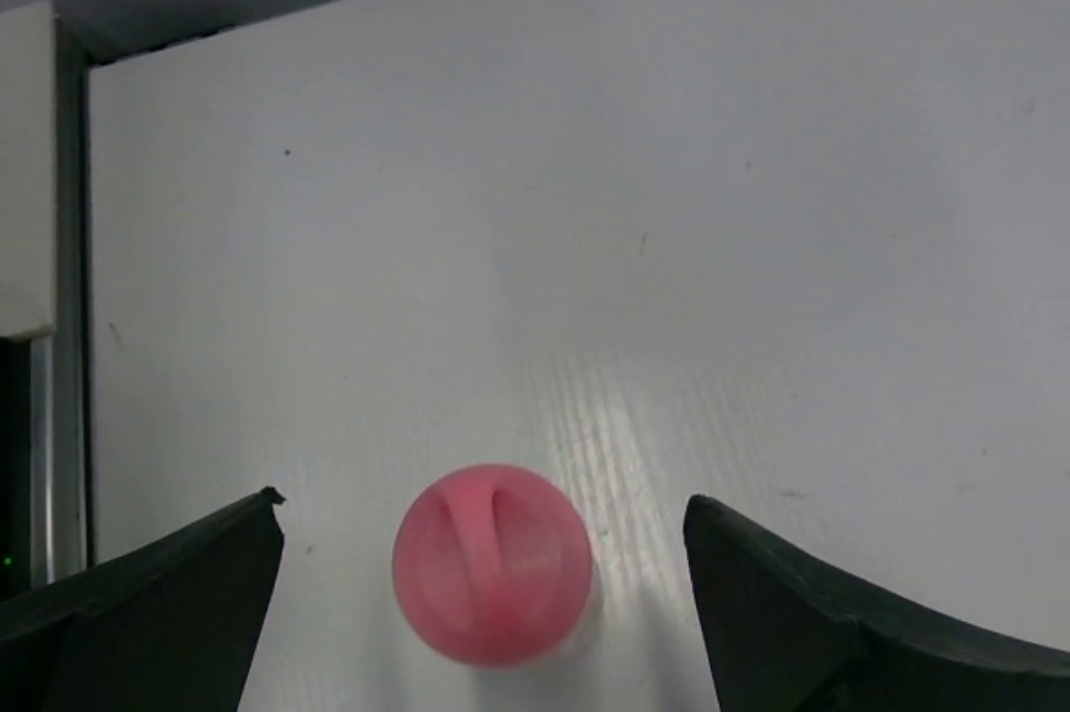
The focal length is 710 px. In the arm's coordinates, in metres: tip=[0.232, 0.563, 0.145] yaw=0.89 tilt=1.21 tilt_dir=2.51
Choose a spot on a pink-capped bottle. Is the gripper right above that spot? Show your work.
Pink-capped bottle: pixel (492, 564)
Spot straight below the gripper: (479, 512)
Gap right in the image ≈ 0.004 m
Gap up in the image ≈ -0.012 m
Image right, in the arm's axes = (cos(yaw), sin(yaw)) = (cos(0.89), sin(0.89)) = (0.629, 0.777)
Image up, in the arm's axes = (-sin(yaw), cos(yaw)) = (-0.777, 0.629)
Move = gap right · image right + gap up · image up = 0.004 · (0.629, 0.777) + (-0.012) · (-0.777, 0.629) = (0.012, -0.004) m
Goal = tip + move = (0.232, 0.563) + (0.012, -0.004) = (0.244, 0.559) m
Length of the move = √(0.012² + (-0.004)²) = 0.013 m
Lined up (within 0.02 m)? 0.013 < 0.02, so yes
